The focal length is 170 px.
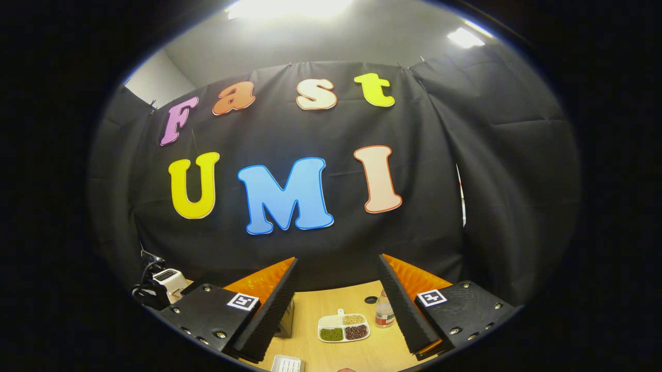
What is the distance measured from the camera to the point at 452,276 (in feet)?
1.839

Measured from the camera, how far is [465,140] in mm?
522

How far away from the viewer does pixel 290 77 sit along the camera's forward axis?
63.2cm

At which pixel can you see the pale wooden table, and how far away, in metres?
[331,304], 0.490 metres

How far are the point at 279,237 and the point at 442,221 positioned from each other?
72.8cm

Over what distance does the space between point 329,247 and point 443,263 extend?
1.984 feet

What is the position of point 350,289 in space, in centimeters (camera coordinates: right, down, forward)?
(8.2, 48.8, 58.6)

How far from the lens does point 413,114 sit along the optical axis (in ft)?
2.193

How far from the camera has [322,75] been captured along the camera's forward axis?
655 millimetres

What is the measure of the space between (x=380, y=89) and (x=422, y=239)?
0.865 meters

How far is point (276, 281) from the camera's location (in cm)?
9.6

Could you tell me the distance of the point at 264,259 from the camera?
1.888 feet

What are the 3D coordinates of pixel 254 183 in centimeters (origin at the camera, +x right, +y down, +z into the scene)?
(-29.5, -2.7, 58.0)

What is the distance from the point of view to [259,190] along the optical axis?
0.582m

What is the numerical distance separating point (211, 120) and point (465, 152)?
1.177 metres

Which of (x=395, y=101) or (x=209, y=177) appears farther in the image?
(x=395, y=101)
